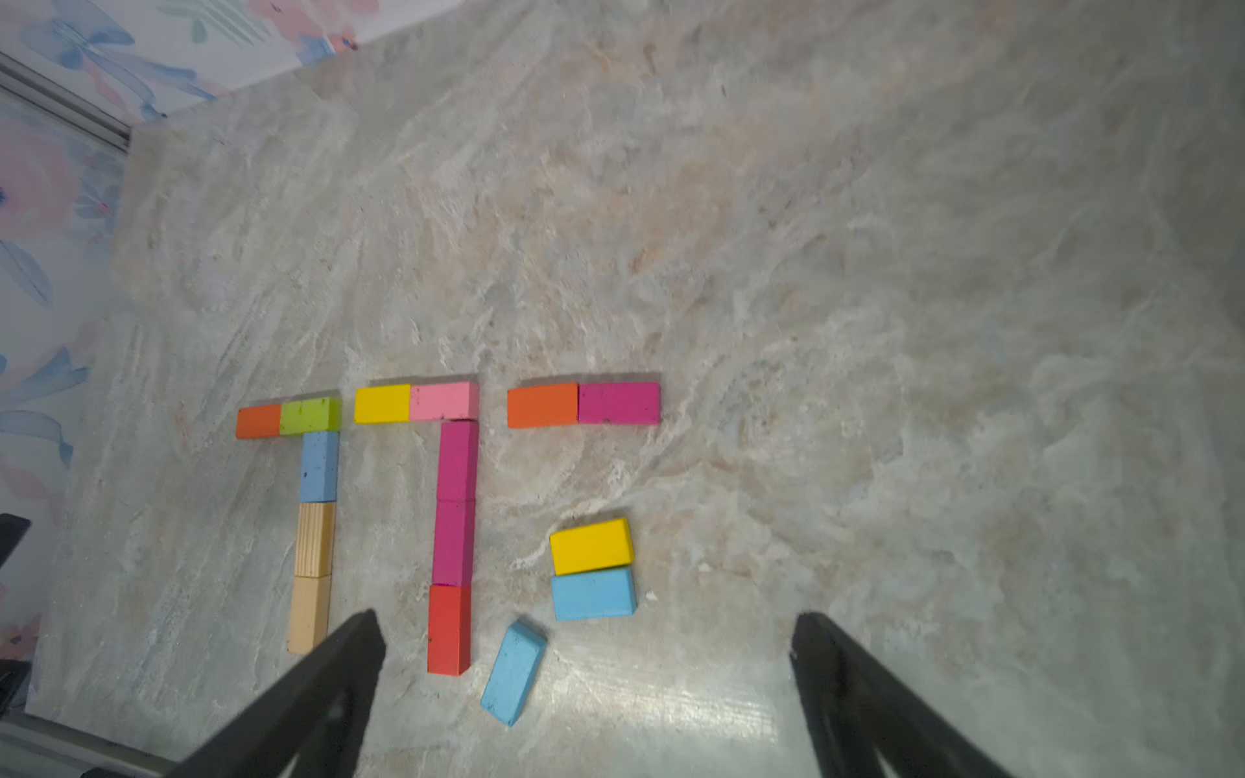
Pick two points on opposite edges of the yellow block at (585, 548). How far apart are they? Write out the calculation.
Real span ~ 5.9 cm
Opposite edges: (552, 555), (630, 540)
Apparent span = sqrt((630 - 552)**2 + (555 - 540)**2) = 79 px
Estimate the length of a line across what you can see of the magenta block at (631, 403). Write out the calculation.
Real span ~ 6.1 cm
Opposite edges: (579, 403), (660, 403)
Apparent span = 660 - 579 = 81 px
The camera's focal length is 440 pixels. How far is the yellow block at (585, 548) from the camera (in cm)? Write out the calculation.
Depth = focal length * real span / apparent span = 440 * 5.9 / 79 = 32.9 cm
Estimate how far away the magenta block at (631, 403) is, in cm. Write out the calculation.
Depth = focal length * real span / apparent span = 440 * 6.1 / 81 = 33.1 cm
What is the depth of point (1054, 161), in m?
0.276
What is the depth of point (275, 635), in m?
0.401
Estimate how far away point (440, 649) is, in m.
0.334
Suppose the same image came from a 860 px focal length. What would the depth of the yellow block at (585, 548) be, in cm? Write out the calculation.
Depth = focal length * real span / apparent span = 860 * 5.9 / 79 = 64.2 cm
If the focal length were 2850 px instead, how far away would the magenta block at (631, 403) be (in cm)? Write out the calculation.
Depth = focal length * real span / apparent span = 2850 * 6.1 / 81 = 214.6 cm
